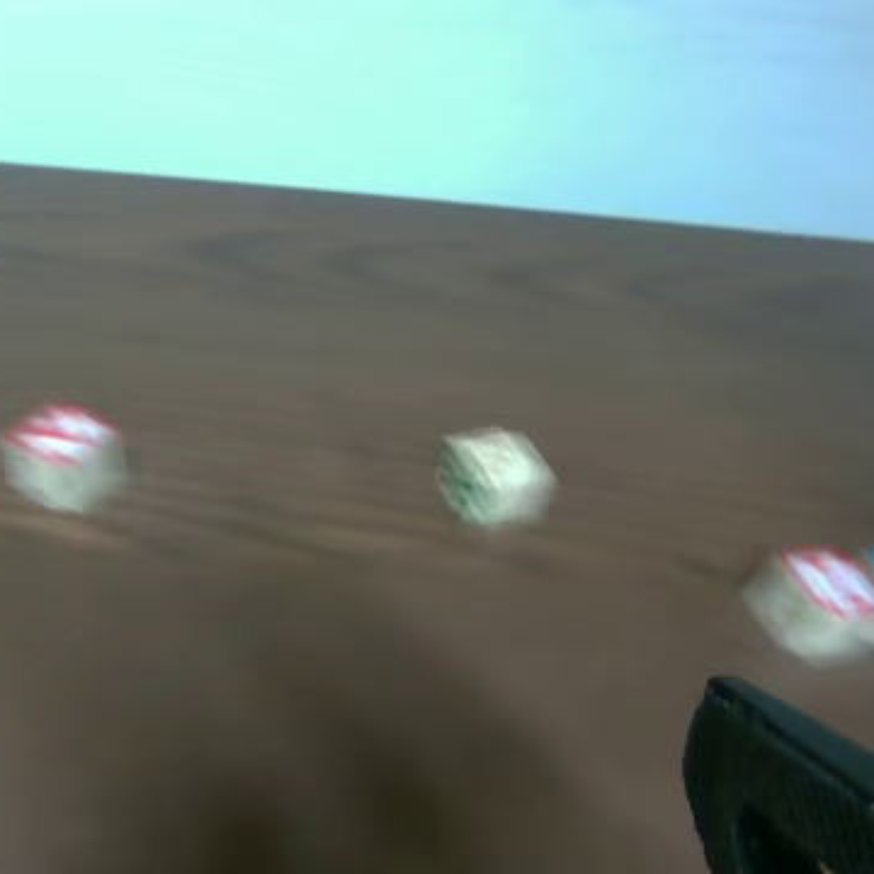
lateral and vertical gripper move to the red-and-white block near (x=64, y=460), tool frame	106 mm to the left / 79 mm down
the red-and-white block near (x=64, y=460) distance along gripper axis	217 mm
